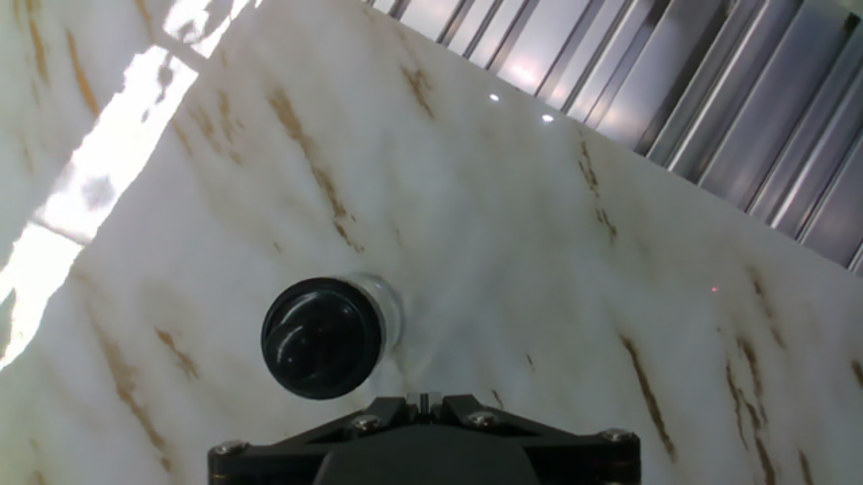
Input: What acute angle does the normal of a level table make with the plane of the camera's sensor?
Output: 87 deg
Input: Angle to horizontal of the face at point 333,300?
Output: 35 deg
